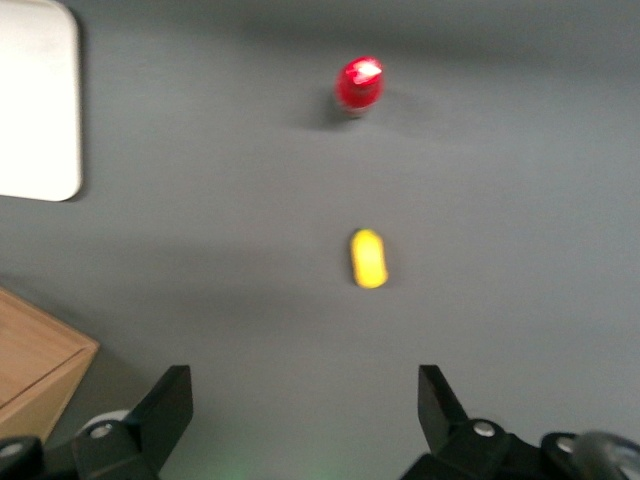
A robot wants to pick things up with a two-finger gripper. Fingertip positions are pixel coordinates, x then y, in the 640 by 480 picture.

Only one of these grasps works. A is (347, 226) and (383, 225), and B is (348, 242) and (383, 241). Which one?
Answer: B

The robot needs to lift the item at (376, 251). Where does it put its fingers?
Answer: [[346, 259], [388, 253]]

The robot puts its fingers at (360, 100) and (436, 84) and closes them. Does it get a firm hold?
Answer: No

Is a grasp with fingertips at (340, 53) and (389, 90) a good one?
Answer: Yes

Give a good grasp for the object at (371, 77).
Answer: [[343, 50], [374, 108]]

